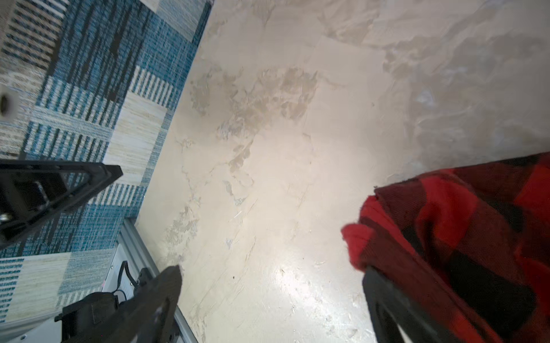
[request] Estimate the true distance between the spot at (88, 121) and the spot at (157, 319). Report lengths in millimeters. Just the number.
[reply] 619
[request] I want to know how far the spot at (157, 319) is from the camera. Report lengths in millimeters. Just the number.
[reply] 81
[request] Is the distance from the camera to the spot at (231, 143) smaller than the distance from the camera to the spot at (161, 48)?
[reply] Yes.
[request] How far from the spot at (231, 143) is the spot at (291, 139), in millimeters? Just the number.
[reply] 141
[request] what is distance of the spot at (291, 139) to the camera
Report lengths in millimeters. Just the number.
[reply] 307
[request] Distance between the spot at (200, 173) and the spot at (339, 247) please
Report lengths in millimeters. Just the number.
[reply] 322
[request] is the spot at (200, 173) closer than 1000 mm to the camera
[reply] Yes.
